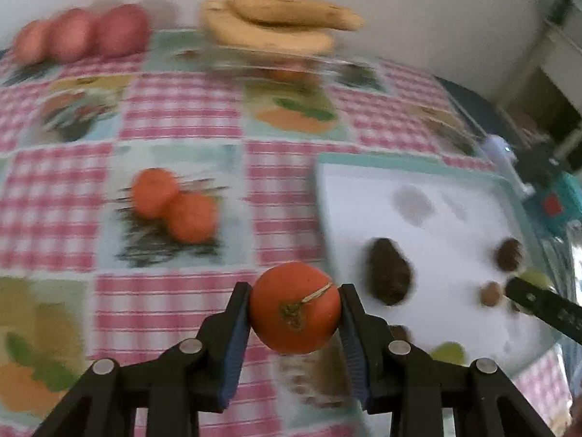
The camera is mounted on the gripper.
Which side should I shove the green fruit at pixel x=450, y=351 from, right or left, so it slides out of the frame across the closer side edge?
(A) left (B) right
(A) left
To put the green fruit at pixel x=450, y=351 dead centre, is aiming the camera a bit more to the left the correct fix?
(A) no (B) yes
(A) no
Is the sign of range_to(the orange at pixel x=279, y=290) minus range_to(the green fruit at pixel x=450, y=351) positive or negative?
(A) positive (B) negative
(B) negative
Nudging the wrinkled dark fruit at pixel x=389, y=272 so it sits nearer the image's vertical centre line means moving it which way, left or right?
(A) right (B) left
(B) left
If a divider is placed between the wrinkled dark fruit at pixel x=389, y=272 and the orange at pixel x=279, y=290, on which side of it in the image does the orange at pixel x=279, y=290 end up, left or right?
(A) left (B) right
(A) left
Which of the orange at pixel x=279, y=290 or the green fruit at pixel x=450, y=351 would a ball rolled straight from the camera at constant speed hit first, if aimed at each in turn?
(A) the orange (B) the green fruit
(A) the orange
